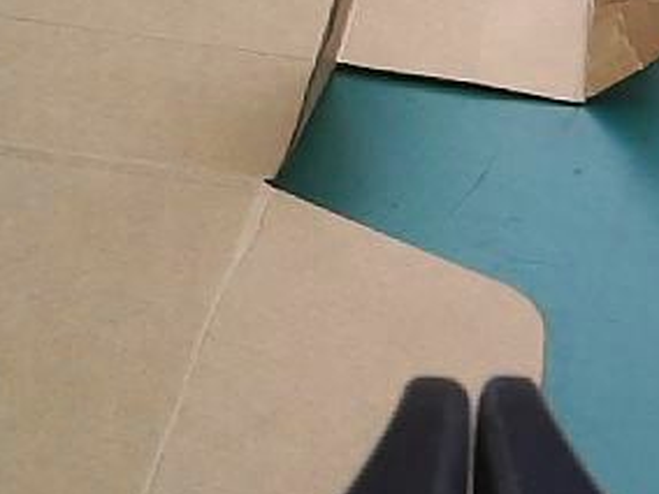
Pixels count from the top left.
From the viewpoint of this photo, the spot at pixel x=19, y=223 is 38.7 cm away.
The estimated depth of the spot at pixel x=237, y=469 from the camera is 32.0 cm.
Comparing how far the spot at pixel x=268, y=107 and the spot at pixel x=360, y=404 are from the camera, the farther is the spot at pixel x=268, y=107.
The camera's distance to the spot at pixel x=479, y=485 comes out to 9.9 cm.
Depth-wise, of the spot at pixel x=616, y=325 and the spot at pixel x=397, y=56, the nearer is the spot at pixel x=616, y=325.
From the spot at pixel x=397, y=56 to the spot at pixel x=616, y=325 it is 16.4 cm.
